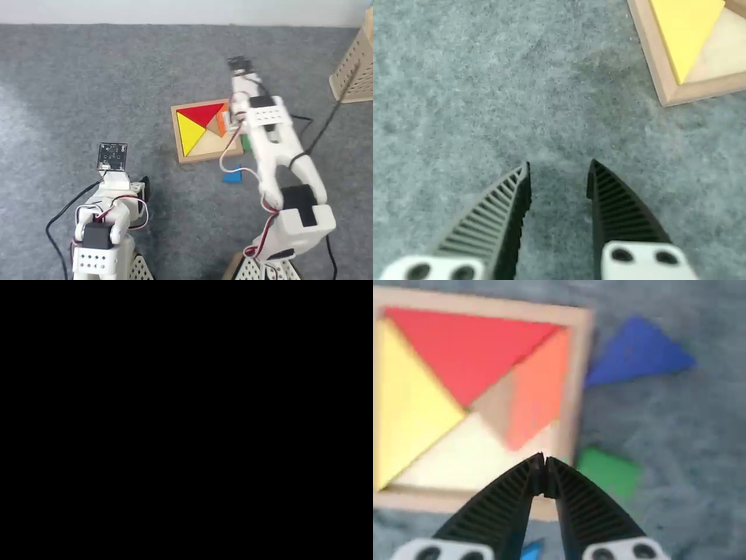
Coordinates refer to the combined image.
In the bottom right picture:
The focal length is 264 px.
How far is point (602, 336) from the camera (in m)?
0.154
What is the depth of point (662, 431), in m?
0.162
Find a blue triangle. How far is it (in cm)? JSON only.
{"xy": [635, 352], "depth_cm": 15.0}
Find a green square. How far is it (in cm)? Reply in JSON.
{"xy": [610, 472], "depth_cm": 16.2}
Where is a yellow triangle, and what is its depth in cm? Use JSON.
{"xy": [410, 397], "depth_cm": 15.7}
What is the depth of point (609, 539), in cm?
8.0
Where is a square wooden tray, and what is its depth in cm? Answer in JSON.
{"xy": [582, 368], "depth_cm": 15.7}
